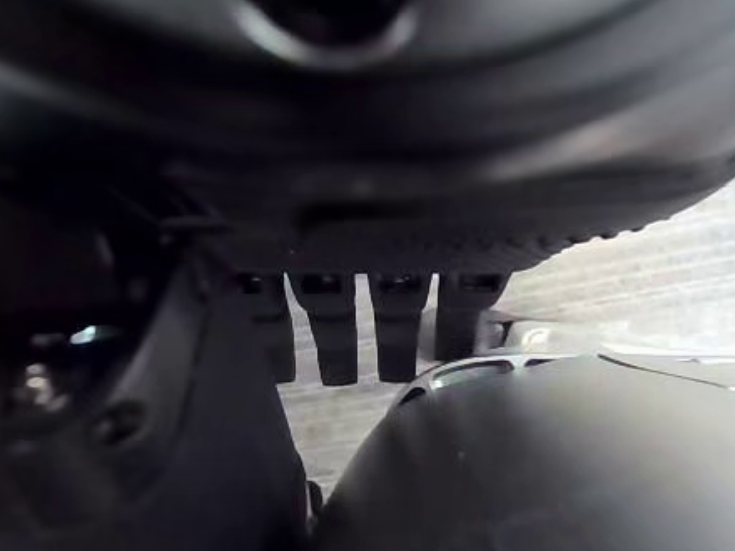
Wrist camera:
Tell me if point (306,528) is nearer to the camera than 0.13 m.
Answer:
Yep.
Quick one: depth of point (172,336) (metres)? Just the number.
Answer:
0.054
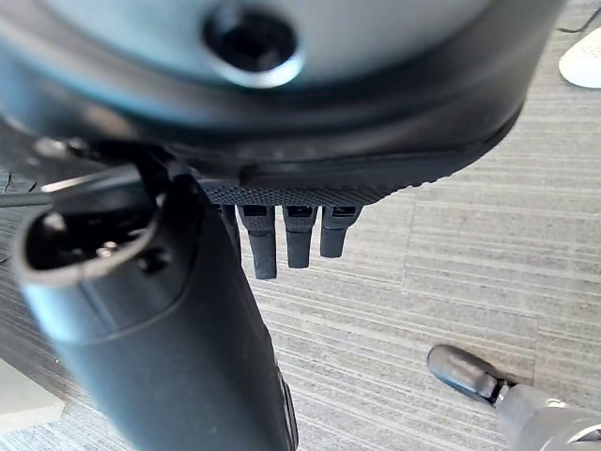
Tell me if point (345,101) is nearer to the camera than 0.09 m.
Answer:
Yep.
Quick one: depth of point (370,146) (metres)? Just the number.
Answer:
0.058
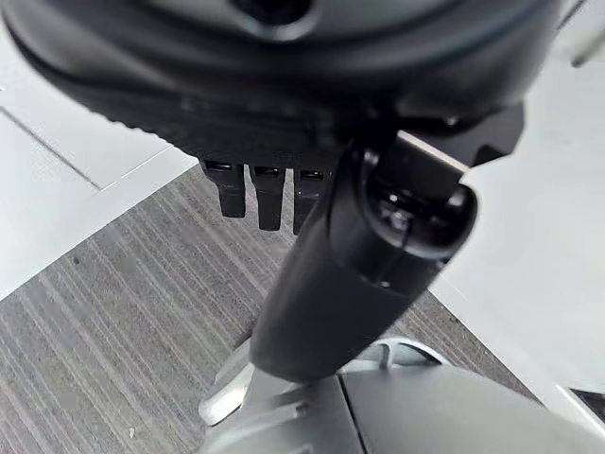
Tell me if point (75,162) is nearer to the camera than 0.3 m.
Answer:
Nope.
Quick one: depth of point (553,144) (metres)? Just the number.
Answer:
0.268
